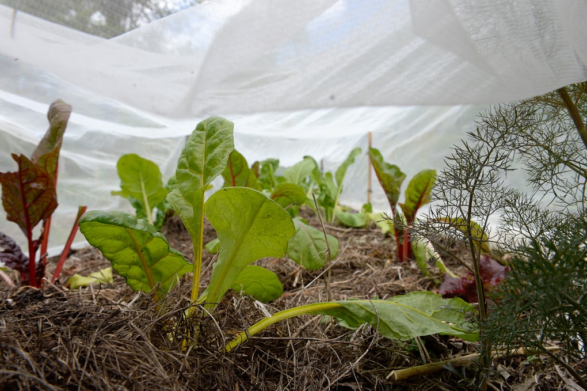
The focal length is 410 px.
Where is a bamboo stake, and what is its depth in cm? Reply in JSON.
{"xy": [453, 363], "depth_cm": 42.1}
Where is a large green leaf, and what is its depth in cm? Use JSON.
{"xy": [387, 316], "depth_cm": 40.4}
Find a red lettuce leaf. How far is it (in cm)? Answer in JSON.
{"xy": [468, 280], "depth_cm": 53.4}
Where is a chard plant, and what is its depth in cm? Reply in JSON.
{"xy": [243, 246], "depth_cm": 40.5}
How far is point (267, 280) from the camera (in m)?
0.492
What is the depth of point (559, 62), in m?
0.401
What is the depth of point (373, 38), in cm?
59.1
